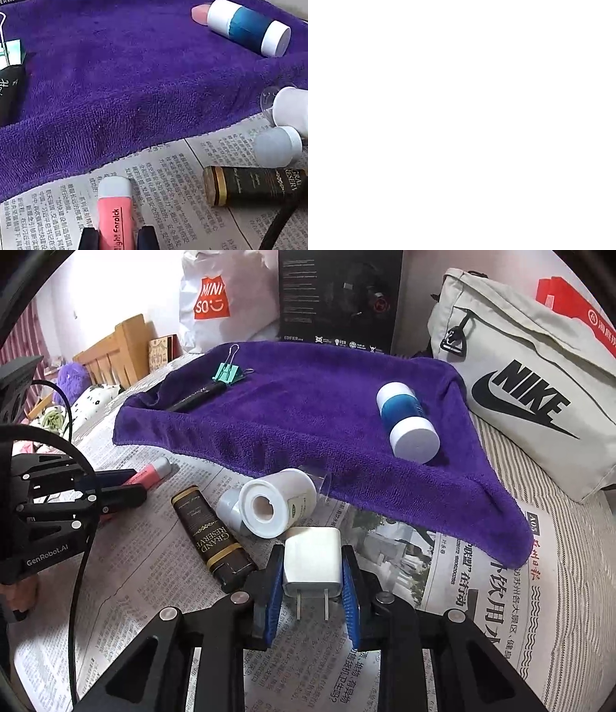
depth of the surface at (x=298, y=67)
~18.6 cm
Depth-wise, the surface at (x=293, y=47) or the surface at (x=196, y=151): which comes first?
The surface at (x=196, y=151)
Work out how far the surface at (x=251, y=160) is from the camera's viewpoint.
~16.1 cm
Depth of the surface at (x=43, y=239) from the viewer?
~11.8 cm
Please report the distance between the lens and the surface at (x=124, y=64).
~21.9 cm
